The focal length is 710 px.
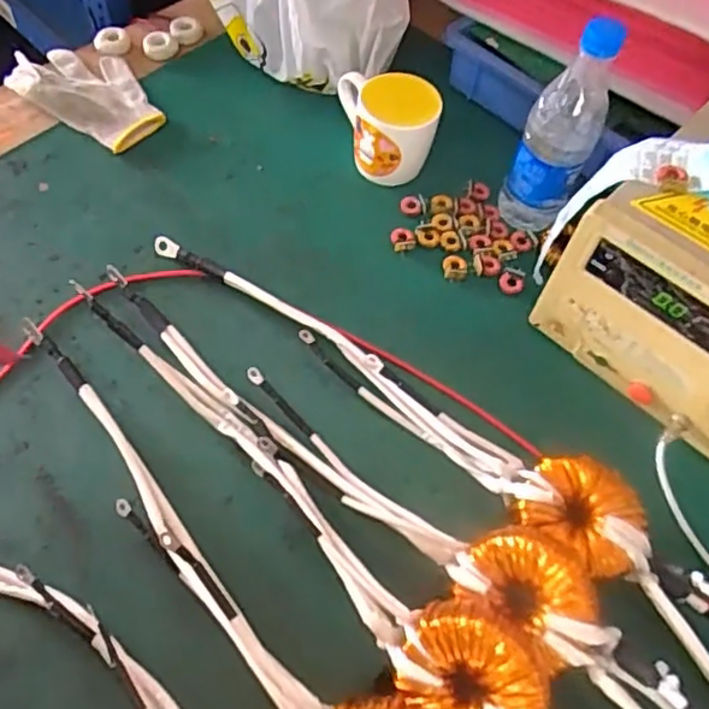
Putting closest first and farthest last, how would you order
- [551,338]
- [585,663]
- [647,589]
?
1. [585,663]
2. [647,589]
3. [551,338]

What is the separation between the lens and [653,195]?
1.889ft

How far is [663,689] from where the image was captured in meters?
0.497

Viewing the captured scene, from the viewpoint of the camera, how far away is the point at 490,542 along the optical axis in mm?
537

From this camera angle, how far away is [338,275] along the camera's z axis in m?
0.718

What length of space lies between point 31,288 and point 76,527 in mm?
241

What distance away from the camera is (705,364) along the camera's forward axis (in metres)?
0.585

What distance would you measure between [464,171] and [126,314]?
0.397 meters

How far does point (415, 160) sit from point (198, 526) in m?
0.427

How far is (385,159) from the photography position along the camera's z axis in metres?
0.733

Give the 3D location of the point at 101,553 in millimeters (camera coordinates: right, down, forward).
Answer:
(-196, 151, 554)

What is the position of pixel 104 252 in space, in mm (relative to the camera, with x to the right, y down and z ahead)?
(-260, -106, 709)

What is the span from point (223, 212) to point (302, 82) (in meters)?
0.195

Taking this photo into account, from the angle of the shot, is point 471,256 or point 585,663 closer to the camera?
point 585,663

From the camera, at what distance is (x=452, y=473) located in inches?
24.28

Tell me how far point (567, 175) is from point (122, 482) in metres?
0.491

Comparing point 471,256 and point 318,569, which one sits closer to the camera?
point 318,569

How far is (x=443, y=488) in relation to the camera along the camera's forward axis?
2.012ft

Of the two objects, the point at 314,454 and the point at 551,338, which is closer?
the point at 314,454

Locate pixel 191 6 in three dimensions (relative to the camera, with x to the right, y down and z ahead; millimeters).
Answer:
(-220, -472, 902)

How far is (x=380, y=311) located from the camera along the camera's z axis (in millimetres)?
720

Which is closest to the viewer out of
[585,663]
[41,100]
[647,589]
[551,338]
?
[585,663]

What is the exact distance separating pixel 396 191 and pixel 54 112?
0.403 metres
